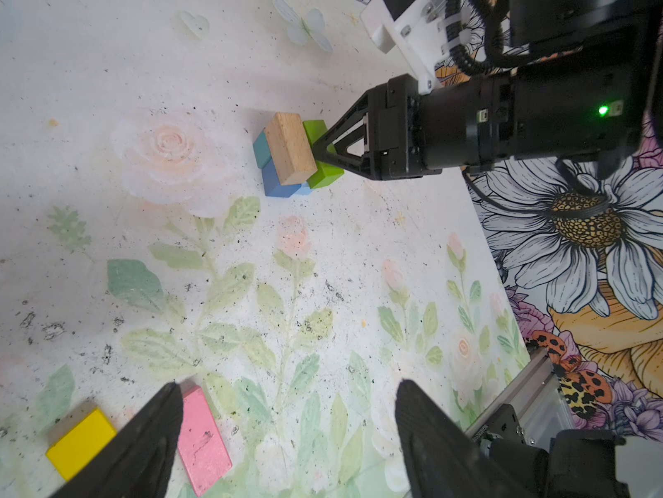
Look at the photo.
- Is the gripper currently to the right of the yellow brick near [84, 441], so that it must move left?
(1) Yes
(2) No
- (1)
- Left or right: which way must the jaws travel to line up with the green brick near [321, 179]?
(1) right
(2) left
- (1)
- Vertically, in the gripper's view, how far is the yellow brick near [84, 441] from the jaws' center line?
(1) down 94 millimetres
(2) up 94 millimetres
- (1)
